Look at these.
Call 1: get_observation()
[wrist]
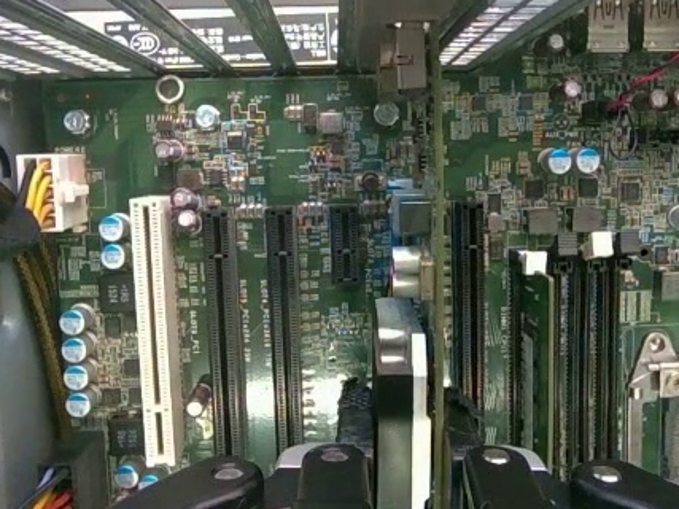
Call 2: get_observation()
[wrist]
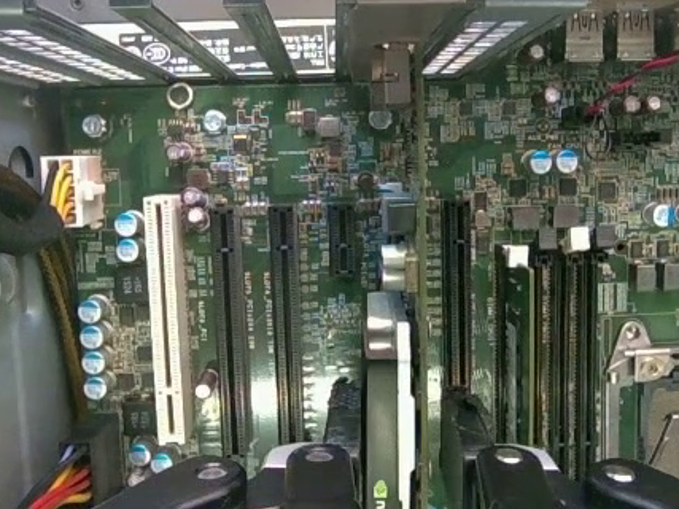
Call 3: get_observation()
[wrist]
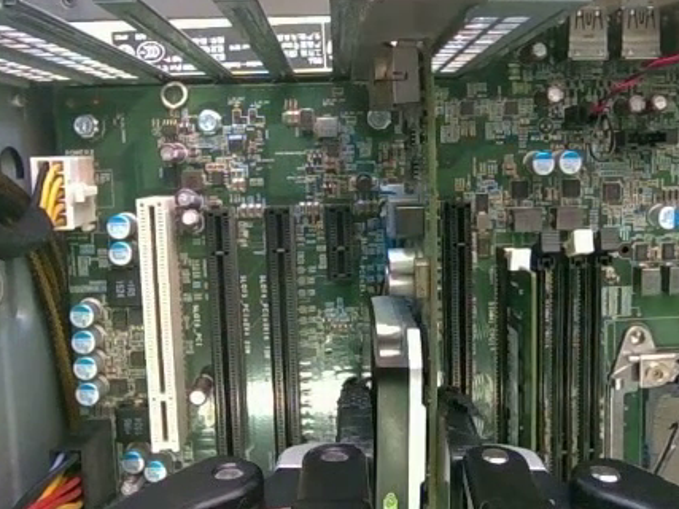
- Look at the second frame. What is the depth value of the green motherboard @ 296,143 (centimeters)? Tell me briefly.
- Seen from the camera, the green motherboard @ 296,143 lies at a depth of 22.2 cm.
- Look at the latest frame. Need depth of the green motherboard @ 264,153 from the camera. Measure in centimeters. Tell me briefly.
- Looking through the camera, the green motherboard @ 264,153 is about 21.7 cm away.
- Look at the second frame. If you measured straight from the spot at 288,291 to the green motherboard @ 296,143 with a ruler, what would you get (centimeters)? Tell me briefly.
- From the spot at 288,291 to the green motherboard @ 296,143 it is 5.3 cm.
